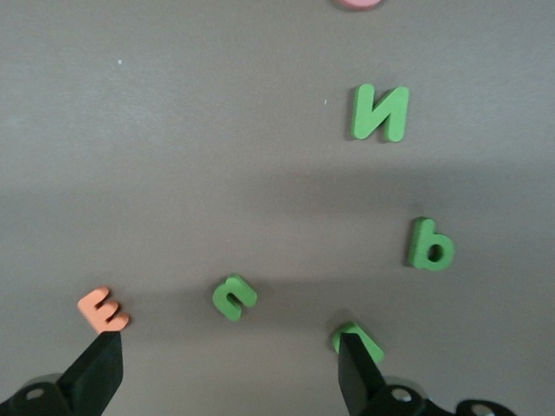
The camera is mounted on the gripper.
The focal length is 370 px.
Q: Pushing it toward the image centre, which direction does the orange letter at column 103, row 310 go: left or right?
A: right
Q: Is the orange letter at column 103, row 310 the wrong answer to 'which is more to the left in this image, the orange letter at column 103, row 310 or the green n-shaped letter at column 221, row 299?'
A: no
